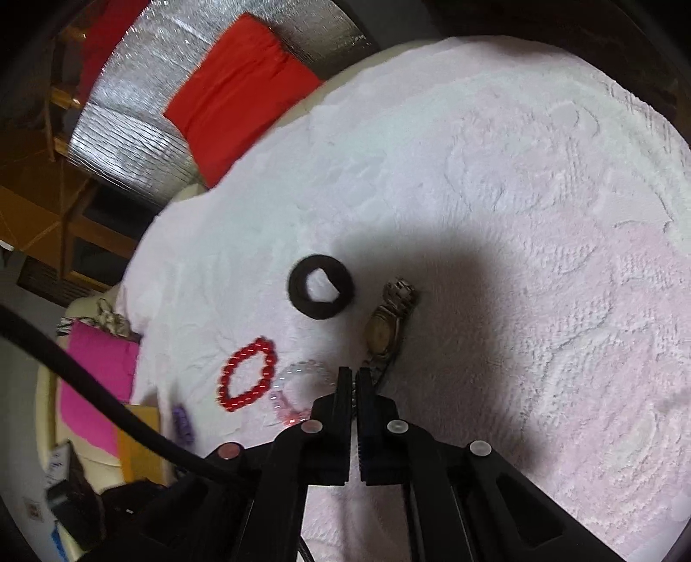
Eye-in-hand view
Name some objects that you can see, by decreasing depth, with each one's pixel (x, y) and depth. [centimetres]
- purple hair tie: [184, 434]; 24.1 cm
- red bead bracelet: [261, 344]; 18.9 cm
- black hair tie: [337, 274]; 16.6 cm
- metal wristwatch: [383, 330]; 13.7 cm

